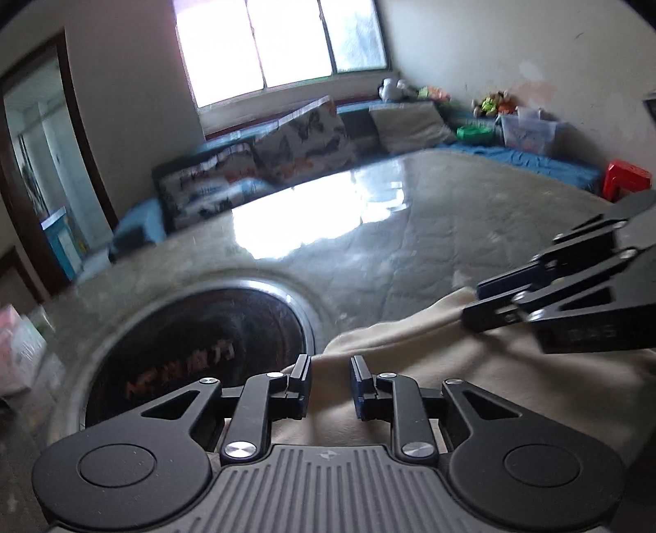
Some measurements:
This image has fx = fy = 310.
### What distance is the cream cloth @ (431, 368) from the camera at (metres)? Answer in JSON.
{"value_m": 0.16}

